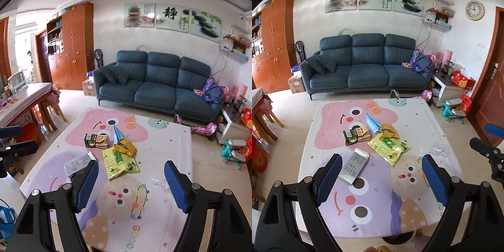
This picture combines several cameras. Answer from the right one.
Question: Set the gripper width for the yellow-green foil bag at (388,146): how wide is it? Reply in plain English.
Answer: The real-world width of the yellow-green foil bag at (388,146) is close to 12.1cm.

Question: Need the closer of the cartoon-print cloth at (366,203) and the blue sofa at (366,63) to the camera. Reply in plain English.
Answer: Comparing the cartoon-print cloth at (366,203) and the blue sofa at (366,63), the smaller distance from the camera belongs to the cartoon-print cloth.

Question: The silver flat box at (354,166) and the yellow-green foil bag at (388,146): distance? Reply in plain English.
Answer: The distance separating the silver flat box at (354,166) and the yellow-green foil bag at (388,146) is roughly 14.9cm.

